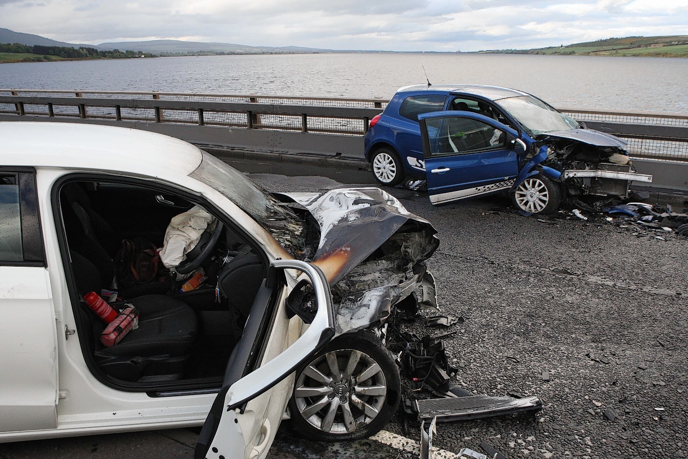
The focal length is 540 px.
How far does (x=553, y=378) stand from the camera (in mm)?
3879

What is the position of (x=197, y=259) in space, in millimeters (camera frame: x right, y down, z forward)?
(-1015, 210, 3770)

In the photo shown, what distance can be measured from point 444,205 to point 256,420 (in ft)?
21.8

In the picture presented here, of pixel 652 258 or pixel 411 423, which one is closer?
pixel 411 423

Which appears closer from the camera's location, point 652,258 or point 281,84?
point 652,258

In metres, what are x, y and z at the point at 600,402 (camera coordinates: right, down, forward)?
(1.69, 1.14, 3.59)

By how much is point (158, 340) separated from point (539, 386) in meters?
2.57

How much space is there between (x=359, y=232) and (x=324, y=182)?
23.4ft

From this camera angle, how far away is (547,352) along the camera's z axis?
423 centimetres

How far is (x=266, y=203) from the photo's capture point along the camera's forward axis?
12.6 feet

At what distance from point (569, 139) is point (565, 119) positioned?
4.41 feet

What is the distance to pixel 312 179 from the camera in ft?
35.1

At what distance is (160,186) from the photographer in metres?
2.96

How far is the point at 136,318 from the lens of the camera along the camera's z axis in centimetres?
347

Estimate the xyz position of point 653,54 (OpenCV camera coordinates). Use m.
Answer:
(37.90, -21.39, 66.62)

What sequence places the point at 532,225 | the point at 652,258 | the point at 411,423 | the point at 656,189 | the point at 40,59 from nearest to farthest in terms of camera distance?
the point at 411,423, the point at 652,258, the point at 532,225, the point at 656,189, the point at 40,59

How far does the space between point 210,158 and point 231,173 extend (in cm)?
18

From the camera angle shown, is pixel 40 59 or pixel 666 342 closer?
pixel 666 342

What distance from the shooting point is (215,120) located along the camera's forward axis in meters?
15.1

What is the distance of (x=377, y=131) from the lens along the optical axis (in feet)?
33.0

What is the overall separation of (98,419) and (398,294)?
5.90ft

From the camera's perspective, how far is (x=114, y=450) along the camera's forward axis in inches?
125

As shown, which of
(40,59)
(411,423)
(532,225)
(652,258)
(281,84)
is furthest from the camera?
(40,59)
